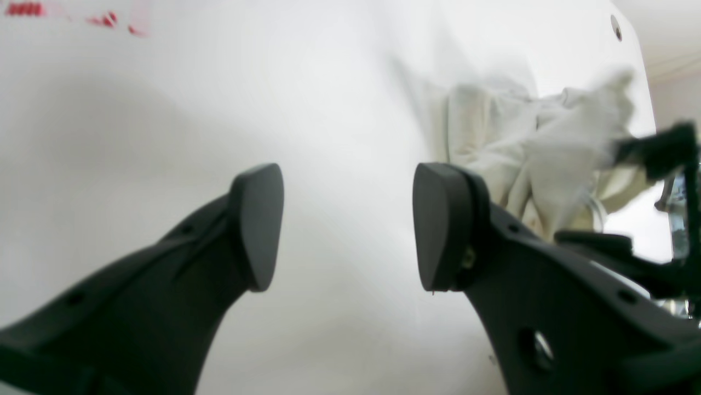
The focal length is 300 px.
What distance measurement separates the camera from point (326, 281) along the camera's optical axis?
217 millimetres

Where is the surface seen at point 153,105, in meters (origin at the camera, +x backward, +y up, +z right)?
(-0.171, 0.055, -0.117)

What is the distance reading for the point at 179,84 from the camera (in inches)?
7.07

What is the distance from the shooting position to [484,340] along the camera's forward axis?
0.966ft

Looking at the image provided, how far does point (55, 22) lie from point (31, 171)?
7.9cm

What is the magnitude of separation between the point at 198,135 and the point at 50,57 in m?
0.076

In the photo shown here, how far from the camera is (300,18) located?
0.754 ft

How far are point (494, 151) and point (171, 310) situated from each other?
295 millimetres

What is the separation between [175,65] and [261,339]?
178mm

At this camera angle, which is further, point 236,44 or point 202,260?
point 236,44

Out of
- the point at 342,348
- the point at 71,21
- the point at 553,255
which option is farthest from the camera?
the point at 342,348

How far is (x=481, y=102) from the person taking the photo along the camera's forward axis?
0.309m

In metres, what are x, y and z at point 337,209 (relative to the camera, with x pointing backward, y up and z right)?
(-0.229, -0.007, -0.014)

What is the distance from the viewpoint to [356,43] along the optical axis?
256 millimetres

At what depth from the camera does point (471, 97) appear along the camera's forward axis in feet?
1.012

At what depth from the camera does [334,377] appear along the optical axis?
0.213 meters

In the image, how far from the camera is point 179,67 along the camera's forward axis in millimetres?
181

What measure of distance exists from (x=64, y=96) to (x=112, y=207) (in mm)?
61

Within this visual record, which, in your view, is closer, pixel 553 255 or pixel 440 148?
pixel 553 255

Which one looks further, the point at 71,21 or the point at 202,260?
the point at 71,21

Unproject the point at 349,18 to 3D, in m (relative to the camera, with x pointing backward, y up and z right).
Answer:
(-0.254, 0.156, -0.006)

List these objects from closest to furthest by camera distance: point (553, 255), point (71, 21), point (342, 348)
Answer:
1. point (553, 255)
2. point (71, 21)
3. point (342, 348)

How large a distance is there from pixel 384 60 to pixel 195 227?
243mm
